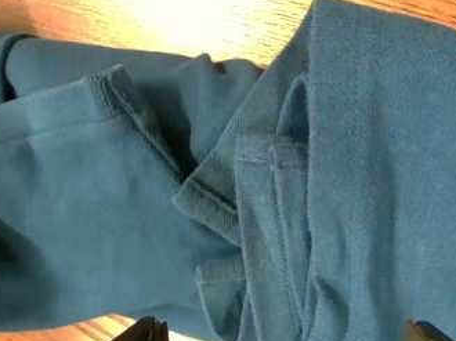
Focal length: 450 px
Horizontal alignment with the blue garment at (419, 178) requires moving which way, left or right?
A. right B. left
A.
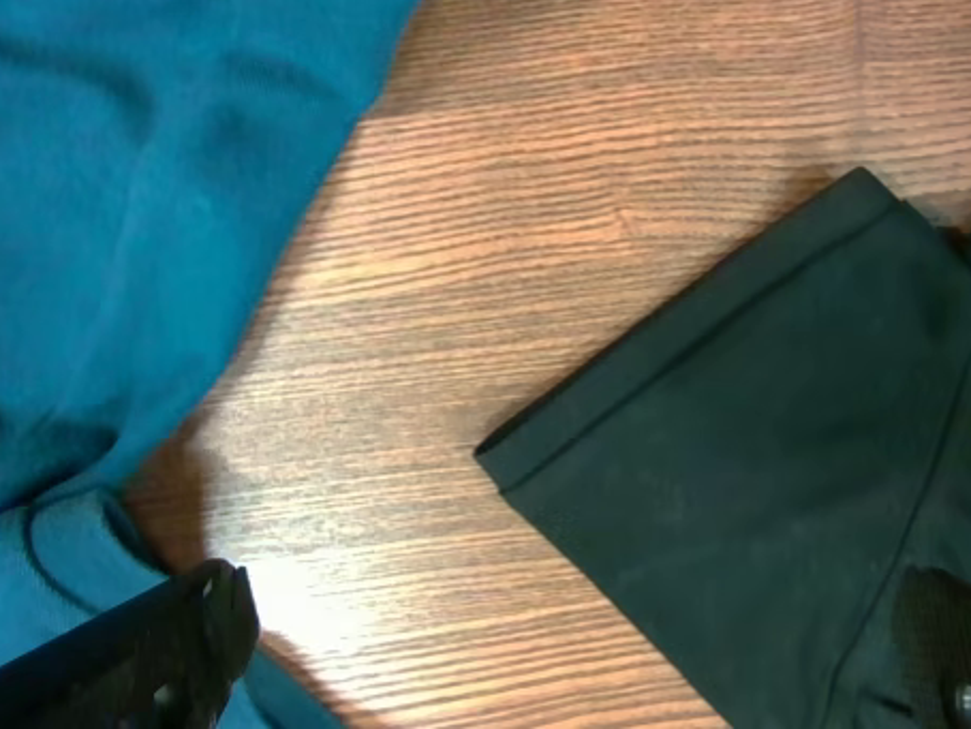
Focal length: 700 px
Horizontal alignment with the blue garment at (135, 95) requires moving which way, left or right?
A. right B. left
B.
